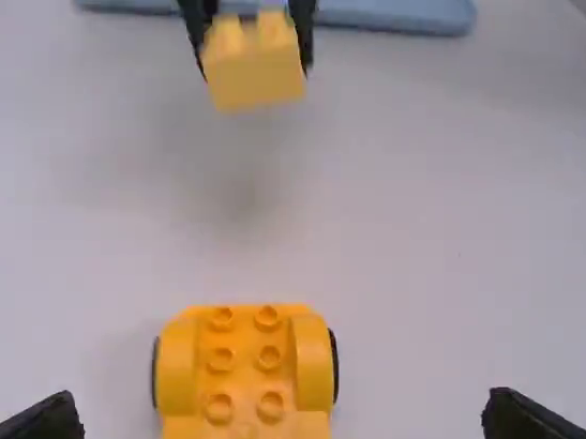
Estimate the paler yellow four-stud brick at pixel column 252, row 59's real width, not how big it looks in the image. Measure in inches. 1.3 inches
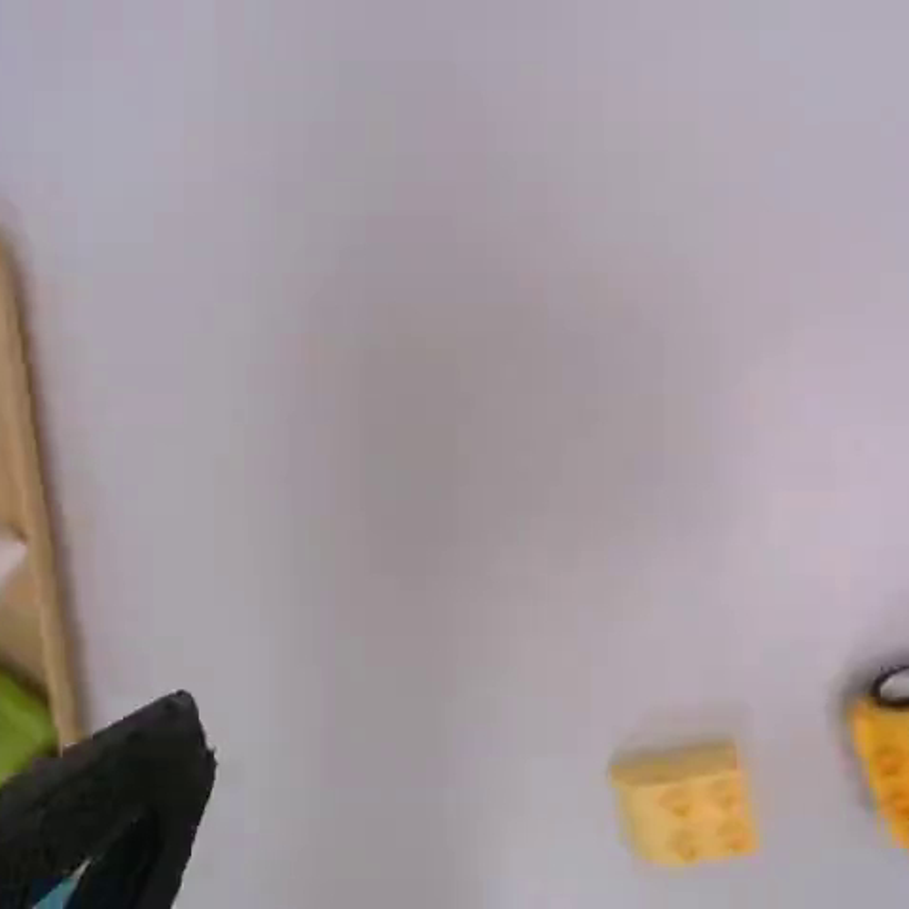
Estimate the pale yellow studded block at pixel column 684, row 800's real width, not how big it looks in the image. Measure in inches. 1.8 inches
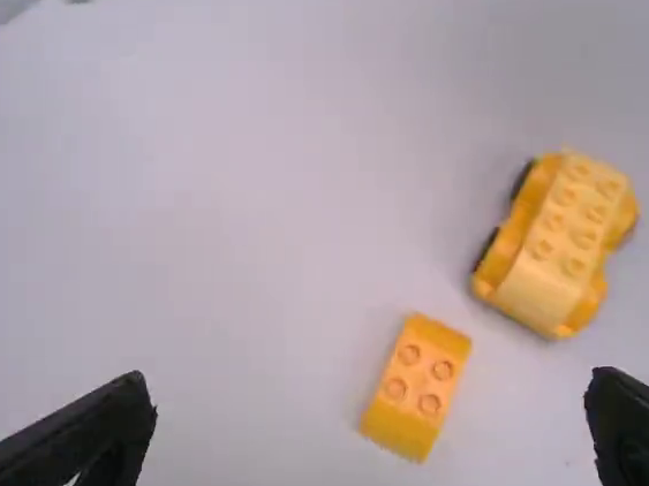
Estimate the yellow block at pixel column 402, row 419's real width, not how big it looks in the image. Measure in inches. 1.2 inches
